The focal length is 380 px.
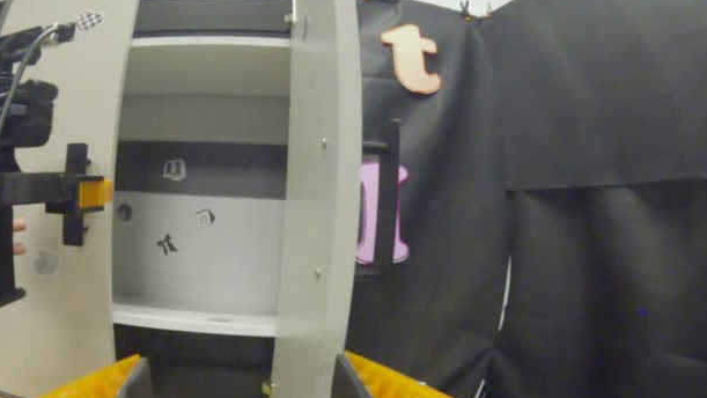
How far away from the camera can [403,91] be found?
1.083 m

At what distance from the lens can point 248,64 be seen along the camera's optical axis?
0.530 m

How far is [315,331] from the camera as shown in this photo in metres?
0.237

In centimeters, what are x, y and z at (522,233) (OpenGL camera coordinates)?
(53.5, -10.6, -106.7)

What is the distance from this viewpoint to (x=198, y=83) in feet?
2.000

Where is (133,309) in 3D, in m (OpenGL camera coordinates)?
(-0.326, -0.194, -0.469)

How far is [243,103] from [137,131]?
22.9 centimetres

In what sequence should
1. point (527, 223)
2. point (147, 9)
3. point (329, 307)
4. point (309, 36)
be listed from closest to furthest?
point (329, 307) < point (309, 36) < point (147, 9) < point (527, 223)

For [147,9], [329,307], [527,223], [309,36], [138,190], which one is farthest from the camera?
[527,223]

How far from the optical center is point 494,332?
111.9cm

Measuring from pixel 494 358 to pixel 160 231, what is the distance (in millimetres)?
1131

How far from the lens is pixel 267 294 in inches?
27.80

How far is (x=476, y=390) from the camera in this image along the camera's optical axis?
113.1 centimetres

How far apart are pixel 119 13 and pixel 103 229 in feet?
1.193

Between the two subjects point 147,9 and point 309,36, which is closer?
point 309,36

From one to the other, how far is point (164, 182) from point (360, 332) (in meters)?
0.723

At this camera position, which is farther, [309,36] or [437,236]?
[437,236]

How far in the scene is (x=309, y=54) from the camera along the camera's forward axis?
33.0 cm

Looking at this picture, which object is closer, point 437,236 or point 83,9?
point 83,9

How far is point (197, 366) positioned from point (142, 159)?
1.682 ft

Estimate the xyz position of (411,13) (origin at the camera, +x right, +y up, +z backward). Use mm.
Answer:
(247, 703, -1121)

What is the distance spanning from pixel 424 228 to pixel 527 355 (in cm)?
58.0

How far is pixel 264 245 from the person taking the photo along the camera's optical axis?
70.7cm
